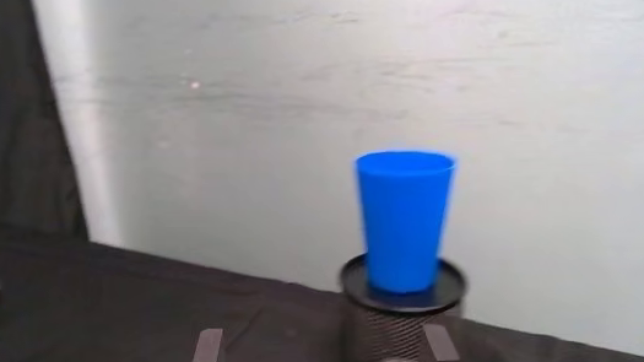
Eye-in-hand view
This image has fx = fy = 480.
Ignore everything else; how wide is the blue cup? [centimeters]

4.9

What's the physical length of the blue cup? [centimeters]

9.7

